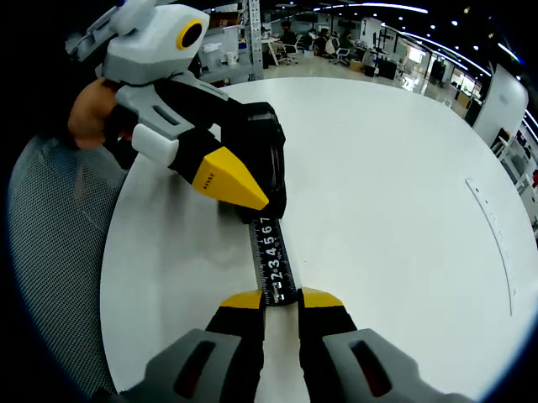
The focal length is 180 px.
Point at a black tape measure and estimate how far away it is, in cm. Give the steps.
Pixel: (271, 262)
Opposite edges: (254, 265), (287, 257)
Size in the image = sqrt((287 - 254)**2 + (265 - 257)**2) = 34 px
Real size ~ 2.4 cm
Depth = focal length * real size / size in the image = 180 * 2.4 / 34 = 12.7 cm
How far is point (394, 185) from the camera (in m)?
0.181
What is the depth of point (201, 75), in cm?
72.5
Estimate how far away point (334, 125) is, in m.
0.252
